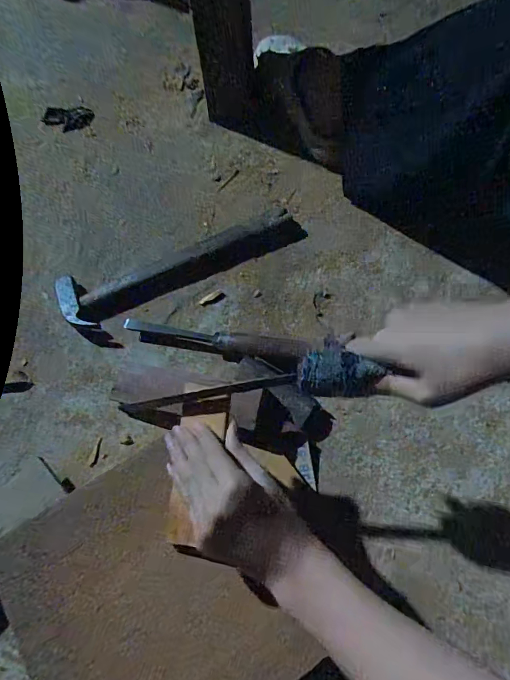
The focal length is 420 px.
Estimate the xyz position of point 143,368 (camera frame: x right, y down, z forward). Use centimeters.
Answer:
(-14.2, 3.6, 52.9)

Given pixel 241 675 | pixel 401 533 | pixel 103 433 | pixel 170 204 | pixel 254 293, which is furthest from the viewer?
pixel 170 204

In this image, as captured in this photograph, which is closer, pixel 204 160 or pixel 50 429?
pixel 50 429

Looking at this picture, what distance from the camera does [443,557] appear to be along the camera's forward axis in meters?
0.431

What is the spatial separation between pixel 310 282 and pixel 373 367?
262 mm

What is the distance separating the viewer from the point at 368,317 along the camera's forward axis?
21.14 inches

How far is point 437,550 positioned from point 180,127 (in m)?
0.691

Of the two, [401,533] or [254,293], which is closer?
[401,533]

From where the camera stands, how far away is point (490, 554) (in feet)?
1.411

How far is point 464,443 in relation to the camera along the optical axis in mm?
471

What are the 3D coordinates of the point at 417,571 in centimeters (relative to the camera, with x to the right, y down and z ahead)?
(16.5, 23.6, 42.4)

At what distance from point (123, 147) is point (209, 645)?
0.673 meters

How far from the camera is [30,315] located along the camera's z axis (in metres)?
0.563

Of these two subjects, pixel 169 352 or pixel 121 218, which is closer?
pixel 169 352

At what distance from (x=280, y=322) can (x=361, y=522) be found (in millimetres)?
251

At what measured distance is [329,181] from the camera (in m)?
0.629

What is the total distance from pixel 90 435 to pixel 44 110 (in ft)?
1.852

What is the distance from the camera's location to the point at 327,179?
63.1cm

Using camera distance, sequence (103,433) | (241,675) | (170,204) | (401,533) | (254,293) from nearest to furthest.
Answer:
1. (241,675)
2. (401,533)
3. (103,433)
4. (254,293)
5. (170,204)

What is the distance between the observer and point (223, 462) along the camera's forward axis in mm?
316

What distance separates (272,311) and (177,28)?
0.577 metres

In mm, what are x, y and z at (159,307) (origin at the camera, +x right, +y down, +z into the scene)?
(-127, -42, 551)

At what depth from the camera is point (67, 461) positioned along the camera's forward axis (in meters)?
0.488
